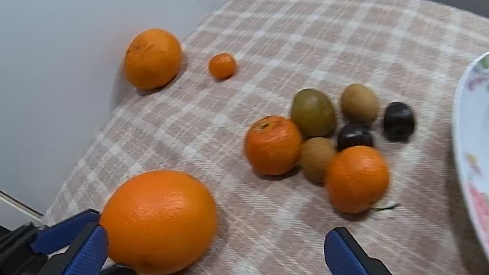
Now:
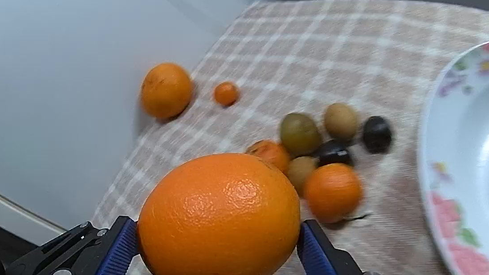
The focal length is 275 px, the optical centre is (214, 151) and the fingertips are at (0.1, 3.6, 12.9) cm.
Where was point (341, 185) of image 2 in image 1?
[373, 169]
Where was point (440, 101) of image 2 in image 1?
[468, 94]
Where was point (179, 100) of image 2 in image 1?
[167, 70]
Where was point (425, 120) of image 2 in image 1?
[456, 110]
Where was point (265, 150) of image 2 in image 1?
[277, 125]
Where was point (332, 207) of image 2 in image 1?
[362, 194]
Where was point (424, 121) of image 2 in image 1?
[456, 111]
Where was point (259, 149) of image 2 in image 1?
[270, 124]
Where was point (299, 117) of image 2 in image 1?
[315, 94]
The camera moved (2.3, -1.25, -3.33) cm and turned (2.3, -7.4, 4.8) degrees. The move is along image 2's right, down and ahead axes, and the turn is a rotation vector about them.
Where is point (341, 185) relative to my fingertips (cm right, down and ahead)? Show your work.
Match in image 1: (373, 169)
Lens distortion: too large to triangulate
Depth by eye ≈ 14.1 cm
Right of the camera ≈ 7.1 cm
Down from the camera ≈ 1.9 cm
Offset = (right, down, depth) − fingertips = (7.1, 1.9, 14.1) − (0.1, 3.6, 12.9) = (7.0, -1.7, 1.2) cm
Is that point where the fingertips would close? no
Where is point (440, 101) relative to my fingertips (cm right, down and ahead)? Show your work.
Match in image 1: (468, 94)
Lens distortion: too large to triangulate
Depth by eye ≈ 12.1 cm
Right of the camera ≈ 13.5 cm
Down from the camera ≈ -3.0 cm
Offset = (right, down, depth) − fingertips = (13.5, -3.0, 12.1) − (0.1, 3.6, 12.9) = (13.4, -6.6, -0.8) cm
Is that point where the fingertips would close? no
